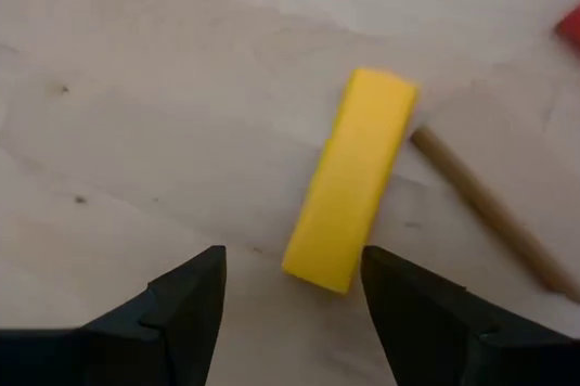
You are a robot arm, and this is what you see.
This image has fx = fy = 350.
Give an estimate of the overall length of the yellow block seen at (352,172). 6.9 cm
Jaw opening for the yellow block seen at (352,172)? 2.1 cm
